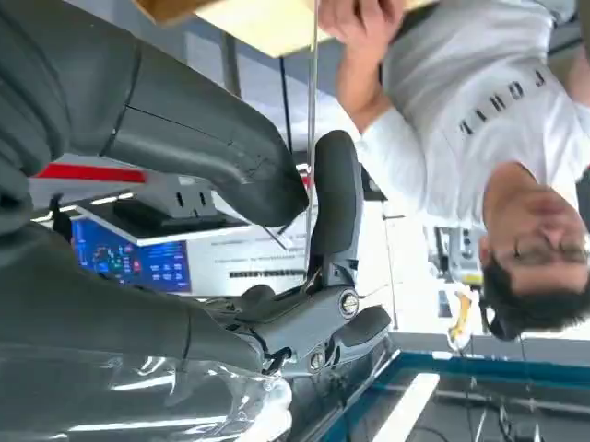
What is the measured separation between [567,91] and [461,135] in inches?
9.72

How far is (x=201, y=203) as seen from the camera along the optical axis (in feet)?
4.718

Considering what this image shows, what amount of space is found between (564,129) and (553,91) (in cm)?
8.1

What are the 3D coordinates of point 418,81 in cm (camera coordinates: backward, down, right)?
(-87.9, -31.1, 27.5)

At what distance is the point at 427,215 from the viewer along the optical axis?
855mm

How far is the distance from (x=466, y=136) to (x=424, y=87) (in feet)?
0.483

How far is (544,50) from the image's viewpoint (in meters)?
0.838

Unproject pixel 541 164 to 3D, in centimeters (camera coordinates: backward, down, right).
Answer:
(-79.9, -11.7, 50.8)

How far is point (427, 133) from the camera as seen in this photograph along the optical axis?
0.828 m

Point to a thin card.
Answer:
(313,138)

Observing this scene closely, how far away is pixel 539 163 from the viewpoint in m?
0.799

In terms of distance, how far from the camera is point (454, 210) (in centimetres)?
83.7

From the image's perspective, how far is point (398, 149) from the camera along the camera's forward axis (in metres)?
0.829

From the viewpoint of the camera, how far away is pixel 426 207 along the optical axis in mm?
845

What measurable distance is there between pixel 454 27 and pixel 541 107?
245 mm
